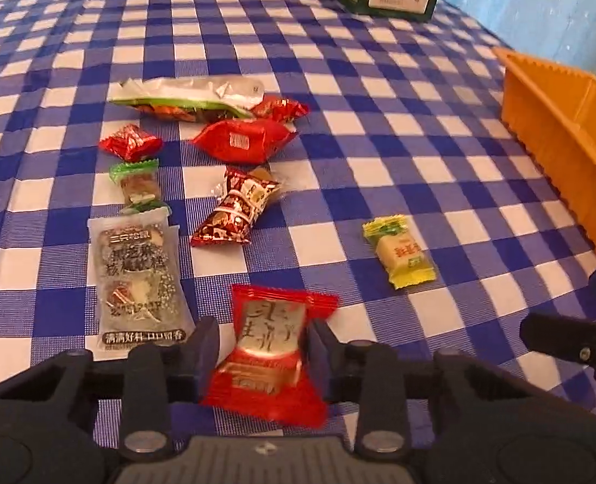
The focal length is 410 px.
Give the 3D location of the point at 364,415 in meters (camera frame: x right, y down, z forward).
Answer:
(0.013, 0.032, 0.070)

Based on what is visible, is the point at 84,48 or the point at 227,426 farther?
the point at 84,48

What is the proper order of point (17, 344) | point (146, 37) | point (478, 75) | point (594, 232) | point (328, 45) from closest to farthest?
1. point (17, 344)
2. point (594, 232)
3. point (146, 37)
4. point (328, 45)
5. point (478, 75)

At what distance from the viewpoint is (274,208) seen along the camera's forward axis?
239 millimetres

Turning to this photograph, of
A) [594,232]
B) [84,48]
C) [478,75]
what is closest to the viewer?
[594,232]

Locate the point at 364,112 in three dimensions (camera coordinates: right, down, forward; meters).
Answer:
(0.056, -0.106, 0.321)

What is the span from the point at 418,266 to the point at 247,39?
280 millimetres

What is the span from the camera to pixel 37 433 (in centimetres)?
5.4

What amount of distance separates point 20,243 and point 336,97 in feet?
0.864

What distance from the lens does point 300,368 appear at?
0.141m

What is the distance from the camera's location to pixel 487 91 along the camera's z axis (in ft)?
1.313

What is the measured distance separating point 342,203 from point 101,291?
0.151 metres

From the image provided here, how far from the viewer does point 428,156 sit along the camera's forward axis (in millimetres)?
299

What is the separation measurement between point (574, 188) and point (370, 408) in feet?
1.038

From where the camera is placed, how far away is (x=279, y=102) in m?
0.276

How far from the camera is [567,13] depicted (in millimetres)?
697

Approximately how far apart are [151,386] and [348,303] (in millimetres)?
144

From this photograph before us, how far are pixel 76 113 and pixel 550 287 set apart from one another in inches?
14.32

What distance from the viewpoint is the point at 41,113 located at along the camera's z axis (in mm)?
253

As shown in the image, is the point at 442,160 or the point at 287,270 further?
the point at 442,160

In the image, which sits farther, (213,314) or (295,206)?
(295,206)

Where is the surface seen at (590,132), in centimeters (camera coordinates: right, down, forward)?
(36.9, -12.9, 39.7)

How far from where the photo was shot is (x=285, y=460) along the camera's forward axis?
0.189ft
